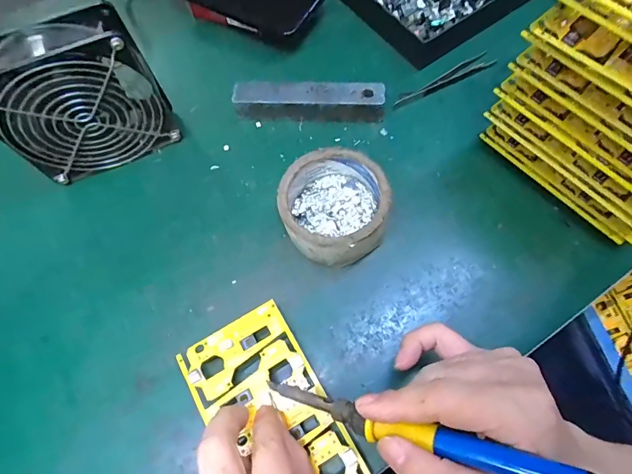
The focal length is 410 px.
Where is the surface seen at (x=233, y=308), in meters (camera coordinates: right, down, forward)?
(-0.065, 0.056, 0.330)

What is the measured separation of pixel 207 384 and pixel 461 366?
17.3 cm

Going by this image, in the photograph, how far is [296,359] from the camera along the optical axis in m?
0.294

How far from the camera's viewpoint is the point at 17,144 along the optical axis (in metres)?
0.329

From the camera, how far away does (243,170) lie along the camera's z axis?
0.381 metres

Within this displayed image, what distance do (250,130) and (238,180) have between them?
2.12 inches

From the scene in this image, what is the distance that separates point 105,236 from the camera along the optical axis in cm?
37.0

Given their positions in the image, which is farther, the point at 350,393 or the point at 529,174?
the point at 529,174

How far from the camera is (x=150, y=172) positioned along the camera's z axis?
38.6 cm

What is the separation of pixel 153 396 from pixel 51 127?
21.9 cm

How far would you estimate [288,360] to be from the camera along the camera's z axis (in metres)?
0.294

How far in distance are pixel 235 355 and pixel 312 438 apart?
0.078 metres

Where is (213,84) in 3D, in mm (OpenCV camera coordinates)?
(-103, -154, 422)

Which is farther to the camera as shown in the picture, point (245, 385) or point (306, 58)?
point (306, 58)

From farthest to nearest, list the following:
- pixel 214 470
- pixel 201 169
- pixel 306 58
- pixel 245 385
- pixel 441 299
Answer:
1. pixel 306 58
2. pixel 201 169
3. pixel 441 299
4. pixel 245 385
5. pixel 214 470

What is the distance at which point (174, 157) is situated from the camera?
391mm

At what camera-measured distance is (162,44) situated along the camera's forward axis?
457 millimetres

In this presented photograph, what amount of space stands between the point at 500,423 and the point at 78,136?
362mm

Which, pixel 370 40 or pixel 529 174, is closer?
pixel 529 174

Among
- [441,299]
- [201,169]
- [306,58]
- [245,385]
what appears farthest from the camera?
[306,58]

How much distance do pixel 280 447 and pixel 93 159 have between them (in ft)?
0.956

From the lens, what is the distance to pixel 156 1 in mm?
477

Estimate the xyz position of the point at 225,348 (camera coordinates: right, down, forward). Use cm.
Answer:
(-6.4, 8.0, 30.0)
